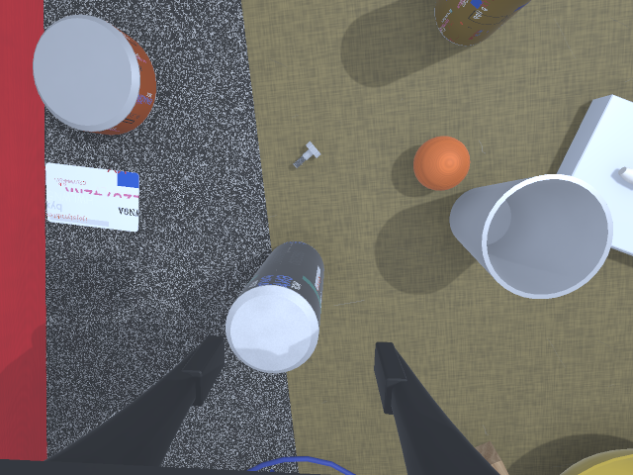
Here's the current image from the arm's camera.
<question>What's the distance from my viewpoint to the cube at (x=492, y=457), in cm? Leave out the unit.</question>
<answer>33.3</answer>
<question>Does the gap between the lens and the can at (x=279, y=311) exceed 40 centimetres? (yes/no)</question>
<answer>No</answer>
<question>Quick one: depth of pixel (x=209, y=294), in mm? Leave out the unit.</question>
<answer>336</answer>
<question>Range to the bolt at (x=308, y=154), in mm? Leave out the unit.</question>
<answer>298</answer>
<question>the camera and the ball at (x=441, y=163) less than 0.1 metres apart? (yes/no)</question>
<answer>No</answer>
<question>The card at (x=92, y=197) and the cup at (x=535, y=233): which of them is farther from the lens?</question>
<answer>card</answer>
